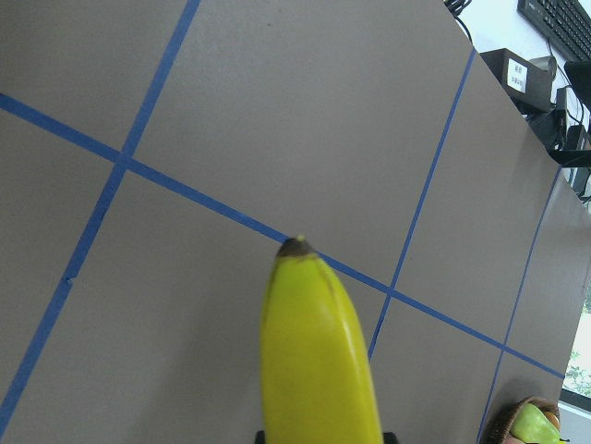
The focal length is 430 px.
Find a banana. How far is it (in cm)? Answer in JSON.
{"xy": [317, 384], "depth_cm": 12.4}
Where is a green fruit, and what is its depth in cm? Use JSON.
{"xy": [532, 427], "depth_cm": 81.7}
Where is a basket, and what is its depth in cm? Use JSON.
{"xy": [500, 429], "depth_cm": 84.0}
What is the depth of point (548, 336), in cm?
98.8
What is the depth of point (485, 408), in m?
0.820
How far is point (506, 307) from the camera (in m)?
0.829
